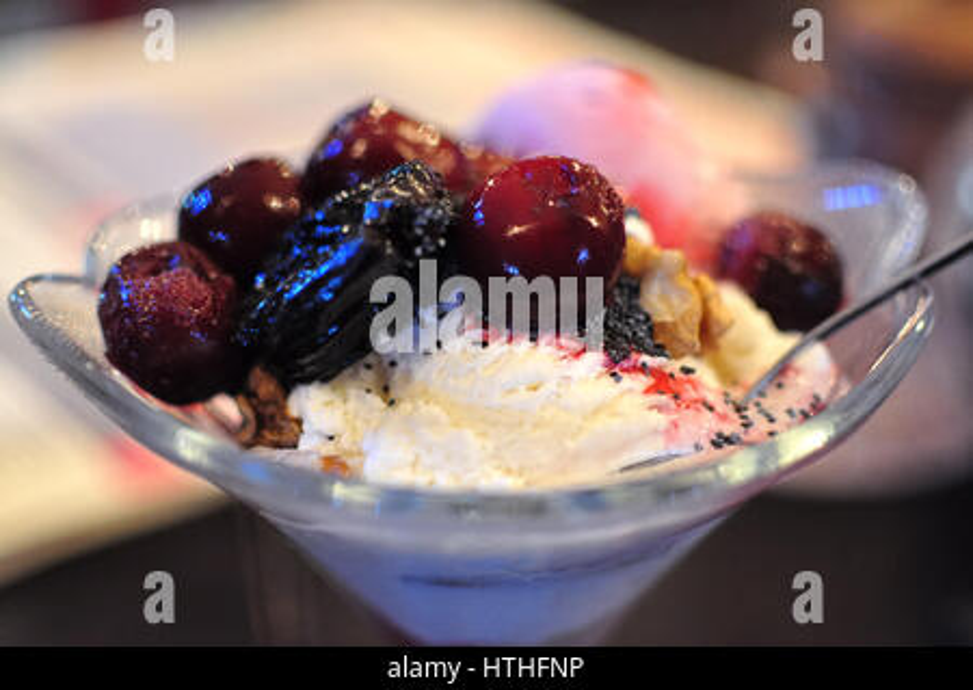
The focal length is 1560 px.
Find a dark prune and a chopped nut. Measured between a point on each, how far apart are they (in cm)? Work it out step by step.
Dark prune: pixel (340, 273), depth ≈ 20.6 cm
Chopped nut: pixel (680, 301), depth ≈ 22.5 cm
Difference in the image plane ≈ 4.7 cm
Depth difference = 22.5 - 20.6 = 1.9 cm
Distance = sqrt(difference in the image plane^2 + depth difference^2) = sqrt(4.7^2 + 1.9^2) = 5.1 cm
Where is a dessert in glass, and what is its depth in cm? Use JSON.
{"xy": [485, 396], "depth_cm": 21.4}
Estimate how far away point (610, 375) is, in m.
0.214
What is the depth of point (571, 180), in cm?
21.4
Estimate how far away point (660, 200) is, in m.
0.279
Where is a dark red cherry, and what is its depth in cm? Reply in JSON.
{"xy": [543, 223], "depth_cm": 21.0}
